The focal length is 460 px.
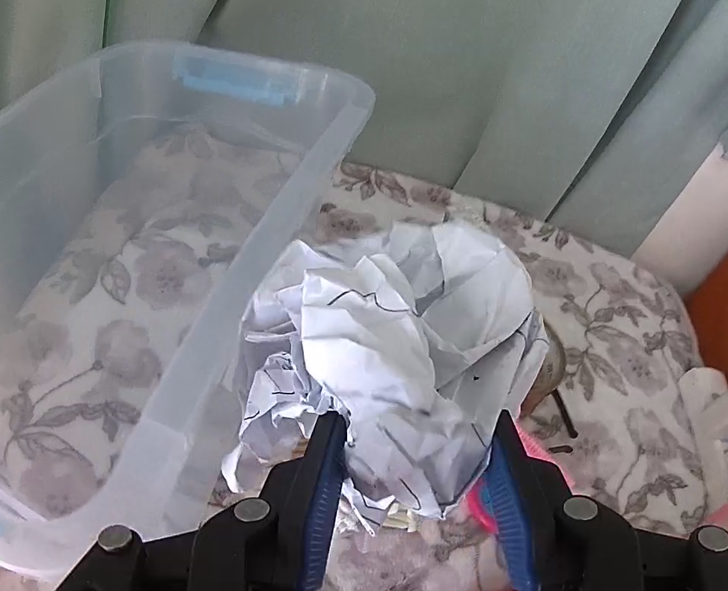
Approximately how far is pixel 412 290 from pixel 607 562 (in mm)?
81

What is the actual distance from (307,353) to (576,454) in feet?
0.919

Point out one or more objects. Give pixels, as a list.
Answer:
- clear container [233,271]

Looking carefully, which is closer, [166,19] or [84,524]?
[84,524]

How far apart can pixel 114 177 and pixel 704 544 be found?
0.438 metres

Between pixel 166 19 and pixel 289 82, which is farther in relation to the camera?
pixel 166 19

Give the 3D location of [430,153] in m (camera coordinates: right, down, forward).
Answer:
(0.066, -0.145, 0.452)

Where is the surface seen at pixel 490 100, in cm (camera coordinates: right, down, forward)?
(11.4, -18.2, 38.8)

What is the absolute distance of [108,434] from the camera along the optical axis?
0.827ft

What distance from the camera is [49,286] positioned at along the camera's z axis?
314mm

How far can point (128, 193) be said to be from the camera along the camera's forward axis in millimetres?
400

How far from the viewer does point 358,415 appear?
99 millimetres

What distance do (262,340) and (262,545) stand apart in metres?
0.056

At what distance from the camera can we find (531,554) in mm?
66

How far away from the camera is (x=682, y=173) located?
1.282 feet

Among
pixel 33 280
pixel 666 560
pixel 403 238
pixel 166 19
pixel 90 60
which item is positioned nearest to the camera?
pixel 666 560

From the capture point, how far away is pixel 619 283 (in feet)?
1.494

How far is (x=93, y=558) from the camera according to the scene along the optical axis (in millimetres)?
62
